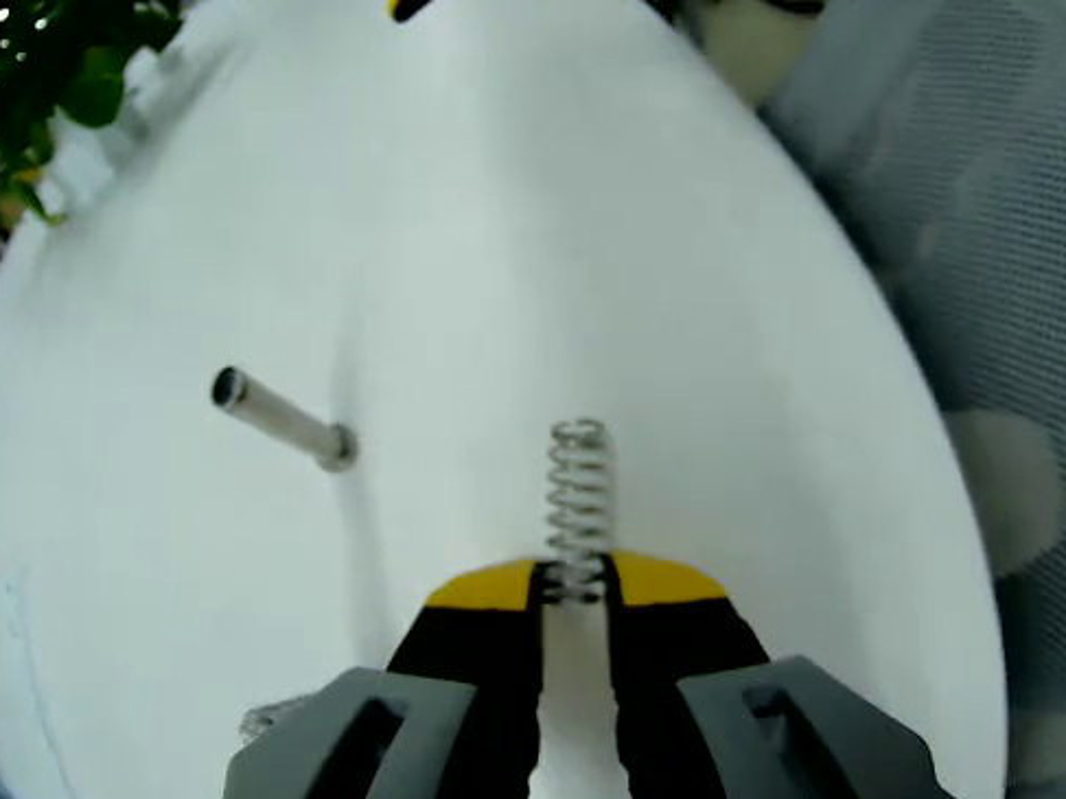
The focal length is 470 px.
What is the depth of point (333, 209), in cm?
19.9
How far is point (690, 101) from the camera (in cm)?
20.6
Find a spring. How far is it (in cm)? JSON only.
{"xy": [581, 452], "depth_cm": 13.5}
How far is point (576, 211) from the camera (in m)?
0.18
